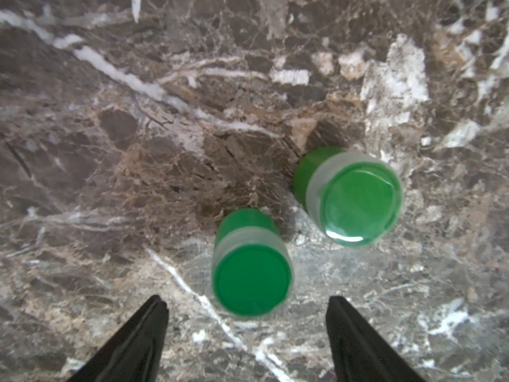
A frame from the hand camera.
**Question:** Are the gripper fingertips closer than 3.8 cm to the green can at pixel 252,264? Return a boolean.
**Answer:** True

